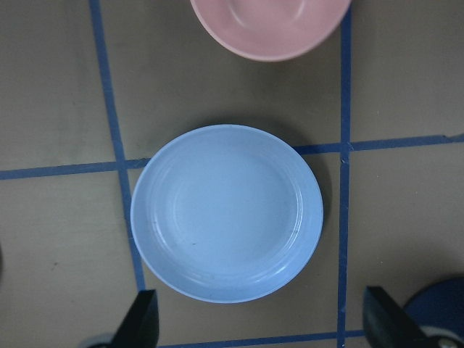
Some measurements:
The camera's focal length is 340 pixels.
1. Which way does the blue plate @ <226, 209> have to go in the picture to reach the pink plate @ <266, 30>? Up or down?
up
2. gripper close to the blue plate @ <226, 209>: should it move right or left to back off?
right
